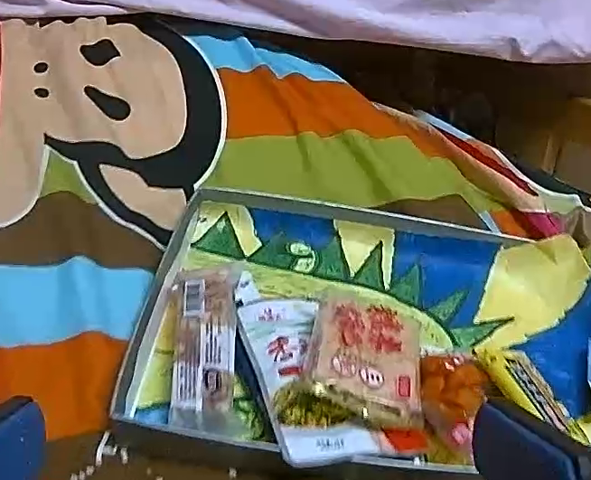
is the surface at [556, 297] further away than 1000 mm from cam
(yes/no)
No
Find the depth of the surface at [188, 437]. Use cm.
Around 38.3 cm
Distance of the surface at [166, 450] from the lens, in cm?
Around 39.5 cm
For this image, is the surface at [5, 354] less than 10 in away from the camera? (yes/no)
No
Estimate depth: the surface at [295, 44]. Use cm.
Around 75.0 cm
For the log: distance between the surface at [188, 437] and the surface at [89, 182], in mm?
Around 252 mm
